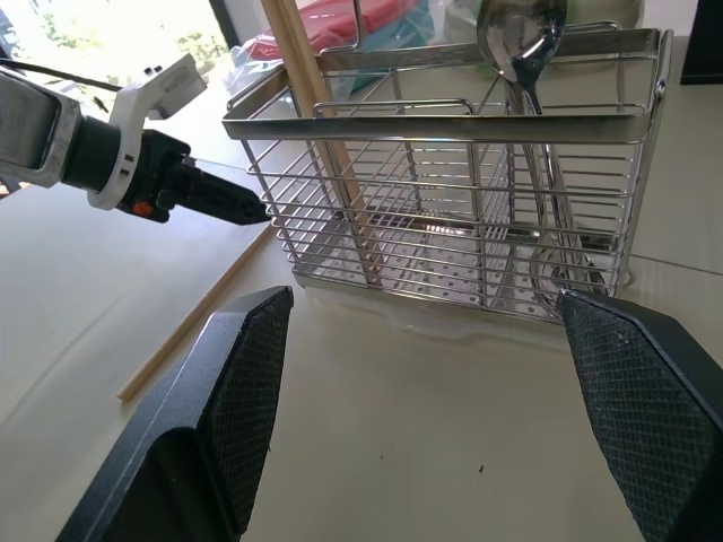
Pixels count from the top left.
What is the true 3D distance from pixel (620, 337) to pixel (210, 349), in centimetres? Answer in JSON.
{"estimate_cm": 6.8}
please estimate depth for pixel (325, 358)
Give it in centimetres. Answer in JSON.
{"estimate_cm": 28.4}
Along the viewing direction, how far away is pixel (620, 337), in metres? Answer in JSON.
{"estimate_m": 0.076}
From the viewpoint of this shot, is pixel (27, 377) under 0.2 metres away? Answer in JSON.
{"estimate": false}
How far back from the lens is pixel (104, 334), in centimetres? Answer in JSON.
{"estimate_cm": 35.4}
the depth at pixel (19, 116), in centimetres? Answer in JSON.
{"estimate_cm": 24.5}
